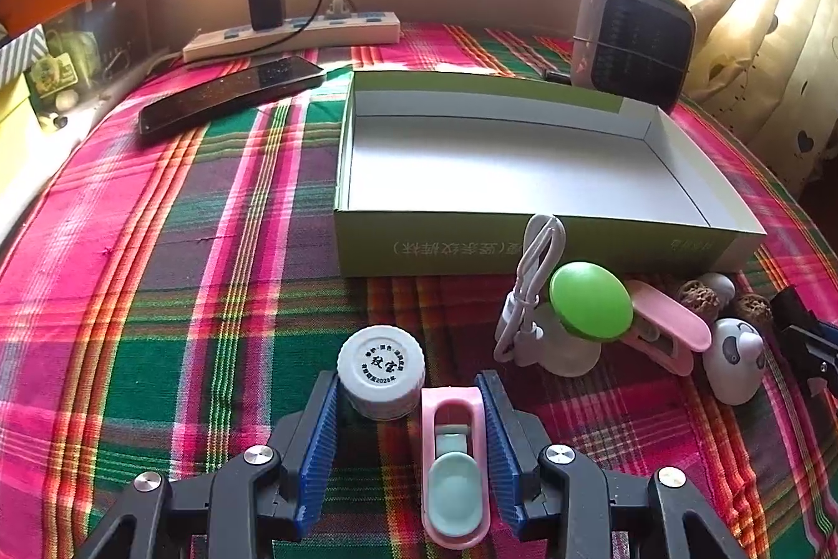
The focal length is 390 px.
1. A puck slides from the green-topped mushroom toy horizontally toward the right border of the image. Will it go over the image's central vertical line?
no
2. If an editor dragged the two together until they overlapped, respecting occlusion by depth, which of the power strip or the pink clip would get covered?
the power strip
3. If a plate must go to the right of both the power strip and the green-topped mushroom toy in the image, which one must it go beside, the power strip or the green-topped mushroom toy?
the green-topped mushroom toy
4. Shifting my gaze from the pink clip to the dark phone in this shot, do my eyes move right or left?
left
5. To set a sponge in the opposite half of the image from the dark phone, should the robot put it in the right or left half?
right
